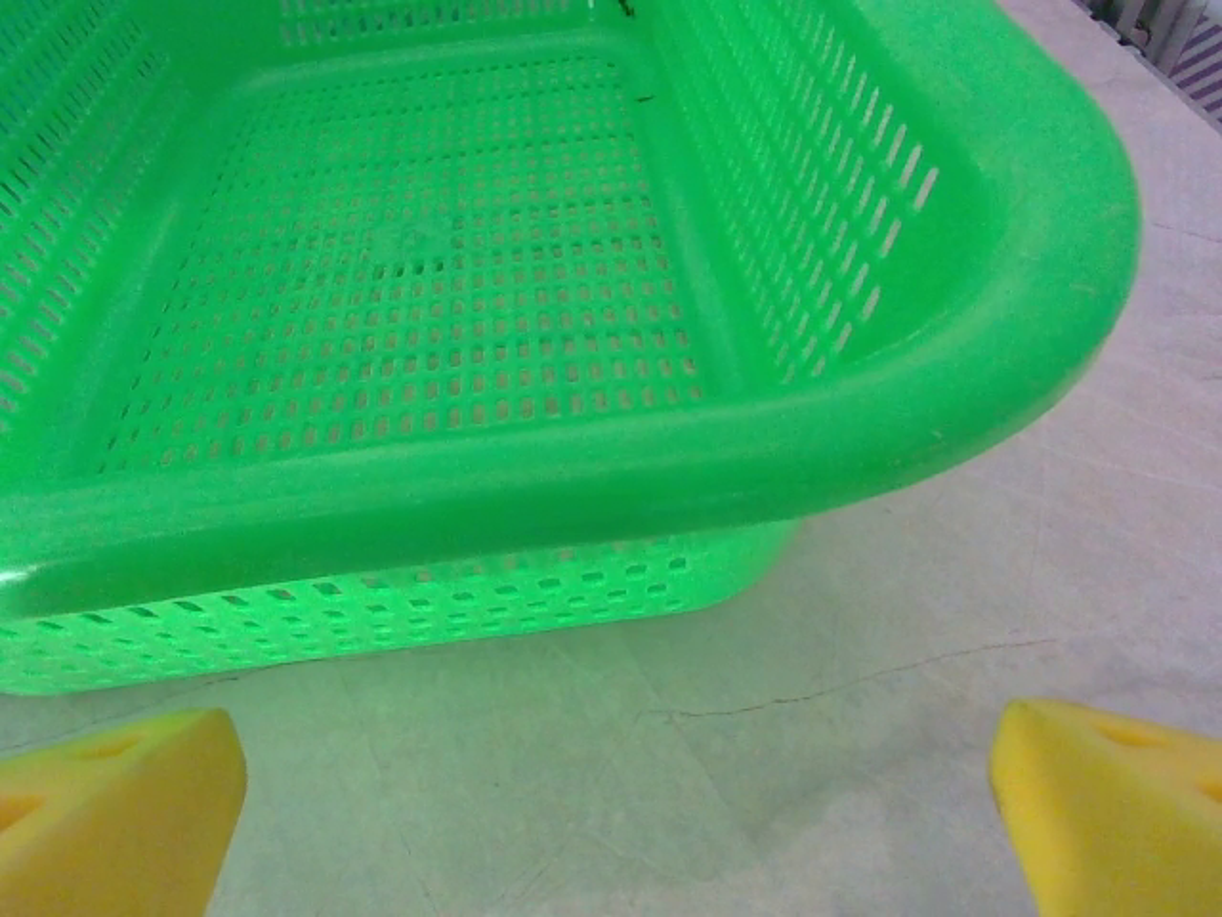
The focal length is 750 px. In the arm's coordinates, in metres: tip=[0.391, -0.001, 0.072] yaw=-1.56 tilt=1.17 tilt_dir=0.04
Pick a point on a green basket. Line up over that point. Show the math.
Green basket: at (573, 480)
Where the gripper would land: (632, 864)
Gap right in the picture ≈ -0.002 m
Gap up in the picture ≈ 0.013 m
Picture right, in the arm's axes = (cos(yaw), sin(yaw)) = (cos(-1.56), sin(-1.56)) = (0.011, -1.000)
Picture up, in the arm's axes = (-sin(yaw), cos(yaw)) = (1.000, 0.011)
Move = gap right × picture right + gap up × picture up = -0.002 × (0.011, -1.000) + 0.013 × (1.000, 0.011) = (0.013, 0.002) m
Target = tip + move = (0.391, -0.001) + (0.013, 0.002) = (0.404, 0.001) m
Distance to move = √(0.013² + 0.002²) = 0.013 m
Lined up to begin with (within 0.02 m)? 0.013 < 0.02, so yes
